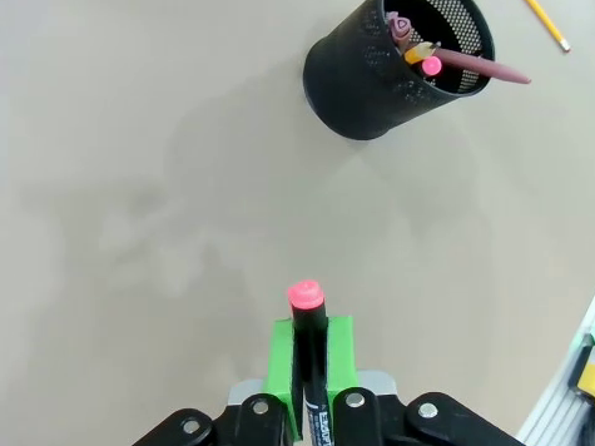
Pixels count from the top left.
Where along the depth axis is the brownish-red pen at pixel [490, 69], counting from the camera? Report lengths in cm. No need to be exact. 23 cm
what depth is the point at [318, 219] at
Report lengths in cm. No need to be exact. 30 cm
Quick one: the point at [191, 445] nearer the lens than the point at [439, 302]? yep
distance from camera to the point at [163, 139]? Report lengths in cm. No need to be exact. 26 cm
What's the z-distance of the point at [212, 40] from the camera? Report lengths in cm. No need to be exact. 28 cm
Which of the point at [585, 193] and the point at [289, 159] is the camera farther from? the point at [585, 193]
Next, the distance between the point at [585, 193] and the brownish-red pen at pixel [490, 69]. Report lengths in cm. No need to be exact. 30 cm
